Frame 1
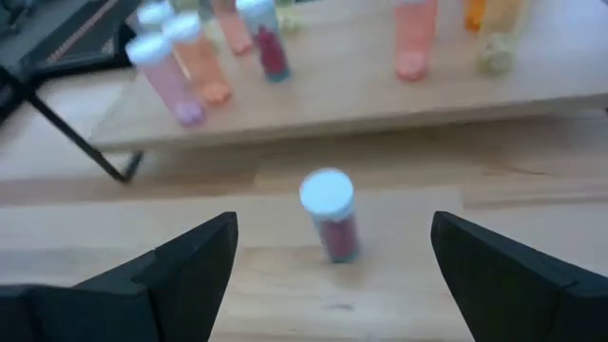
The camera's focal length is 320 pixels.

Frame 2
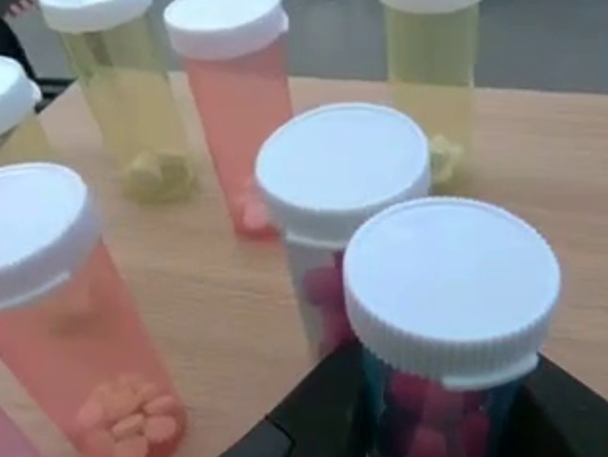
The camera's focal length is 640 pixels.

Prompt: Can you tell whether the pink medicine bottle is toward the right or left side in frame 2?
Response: Left

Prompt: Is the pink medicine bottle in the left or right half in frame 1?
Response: Left

